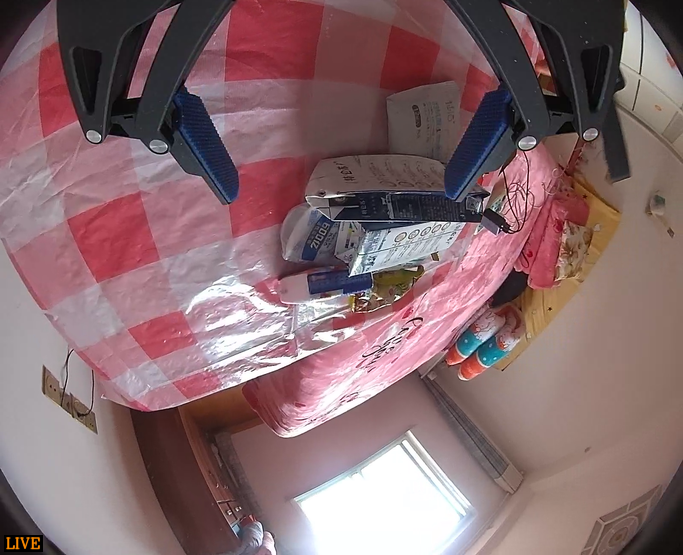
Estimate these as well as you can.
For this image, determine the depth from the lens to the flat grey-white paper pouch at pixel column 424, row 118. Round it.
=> 7 in
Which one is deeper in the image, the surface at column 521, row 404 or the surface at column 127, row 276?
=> the surface at column 521, row 404
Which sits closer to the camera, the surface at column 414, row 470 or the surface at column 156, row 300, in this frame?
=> the surface at column 156, row 300
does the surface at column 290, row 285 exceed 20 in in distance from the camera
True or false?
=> false
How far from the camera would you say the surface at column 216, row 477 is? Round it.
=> 44 in
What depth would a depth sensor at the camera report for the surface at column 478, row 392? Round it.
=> 98 in
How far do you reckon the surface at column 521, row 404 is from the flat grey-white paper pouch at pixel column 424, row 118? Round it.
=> 120 in
